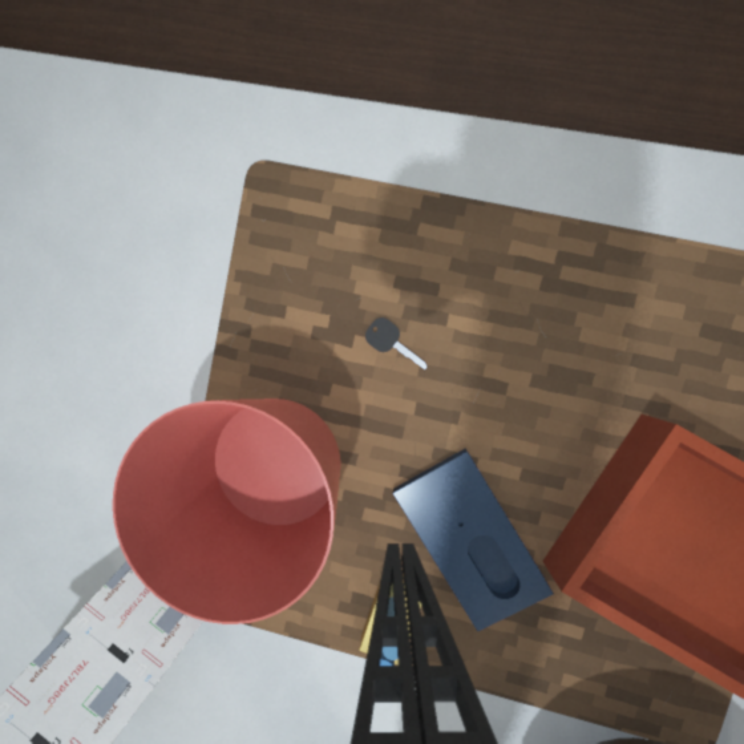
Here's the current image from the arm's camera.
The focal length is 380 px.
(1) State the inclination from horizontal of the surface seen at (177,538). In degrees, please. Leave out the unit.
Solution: 82
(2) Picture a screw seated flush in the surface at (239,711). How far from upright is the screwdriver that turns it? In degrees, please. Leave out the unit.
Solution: 0
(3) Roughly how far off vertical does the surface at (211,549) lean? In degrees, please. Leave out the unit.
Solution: 8
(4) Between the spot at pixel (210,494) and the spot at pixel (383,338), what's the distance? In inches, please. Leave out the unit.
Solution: 7
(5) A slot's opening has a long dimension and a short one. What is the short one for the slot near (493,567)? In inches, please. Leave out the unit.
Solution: 1
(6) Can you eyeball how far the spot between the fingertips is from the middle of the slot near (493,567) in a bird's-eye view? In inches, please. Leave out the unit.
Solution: 5
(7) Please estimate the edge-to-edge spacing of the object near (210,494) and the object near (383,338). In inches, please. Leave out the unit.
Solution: 3
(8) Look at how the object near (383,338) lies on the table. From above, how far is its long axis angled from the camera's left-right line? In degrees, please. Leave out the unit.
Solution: 37
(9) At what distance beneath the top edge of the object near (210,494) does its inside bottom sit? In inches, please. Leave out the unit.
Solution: 4
